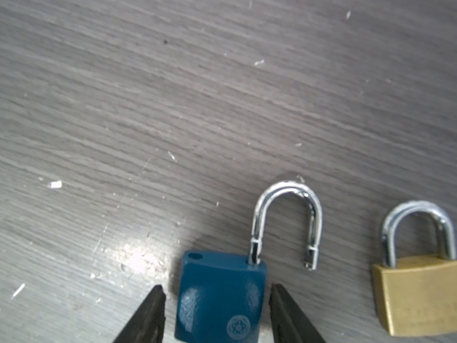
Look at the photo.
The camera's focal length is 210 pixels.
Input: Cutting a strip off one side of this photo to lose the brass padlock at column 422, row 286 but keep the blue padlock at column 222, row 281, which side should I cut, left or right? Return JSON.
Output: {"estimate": "right"}
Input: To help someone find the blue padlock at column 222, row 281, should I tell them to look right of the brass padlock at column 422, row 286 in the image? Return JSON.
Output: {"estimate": "no"}
